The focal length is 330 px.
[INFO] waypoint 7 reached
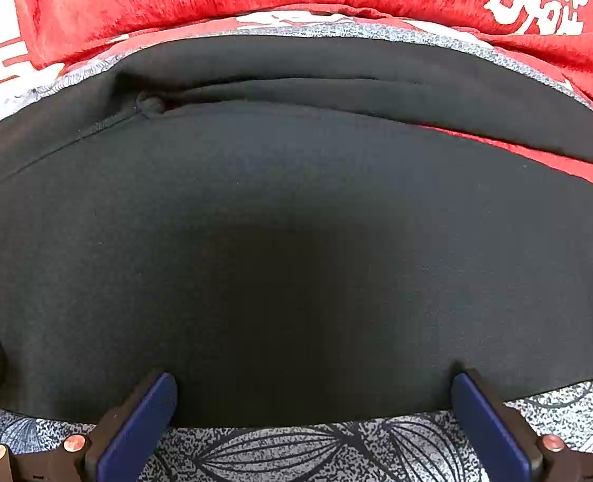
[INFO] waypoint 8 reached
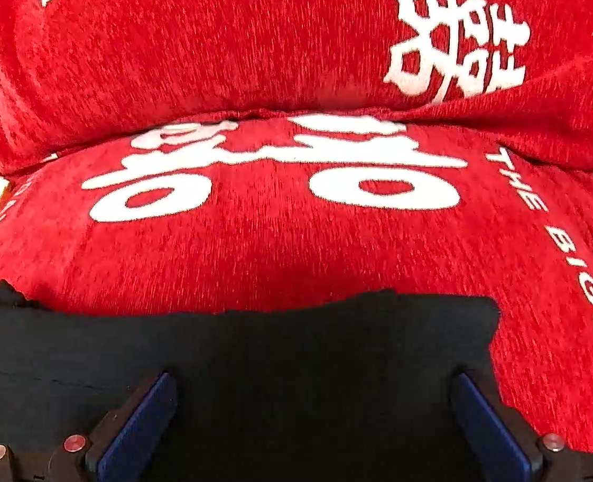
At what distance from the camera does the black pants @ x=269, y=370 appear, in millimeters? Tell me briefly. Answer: 128mm or so.
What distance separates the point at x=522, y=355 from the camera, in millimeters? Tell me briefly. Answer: I'd estimate 145mm.
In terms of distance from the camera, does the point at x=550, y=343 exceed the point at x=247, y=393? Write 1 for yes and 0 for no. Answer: 1
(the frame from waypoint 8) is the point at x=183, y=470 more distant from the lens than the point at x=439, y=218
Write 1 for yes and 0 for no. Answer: 0
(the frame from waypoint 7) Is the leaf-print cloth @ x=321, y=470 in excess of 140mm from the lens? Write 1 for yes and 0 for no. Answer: 0
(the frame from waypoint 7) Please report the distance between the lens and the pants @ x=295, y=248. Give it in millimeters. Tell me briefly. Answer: I'd estimate 122mm.
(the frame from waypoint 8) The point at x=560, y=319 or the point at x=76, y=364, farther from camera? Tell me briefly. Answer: My answer is the point at x=560, y=319.
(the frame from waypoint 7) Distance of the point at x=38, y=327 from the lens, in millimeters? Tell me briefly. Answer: The camera is 106mm from the point at x=38, y=327.
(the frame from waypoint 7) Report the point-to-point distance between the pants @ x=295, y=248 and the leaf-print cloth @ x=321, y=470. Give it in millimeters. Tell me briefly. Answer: Somewhere around 80mm.
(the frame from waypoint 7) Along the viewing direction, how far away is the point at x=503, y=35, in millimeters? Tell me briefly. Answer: 302mm from the camera.
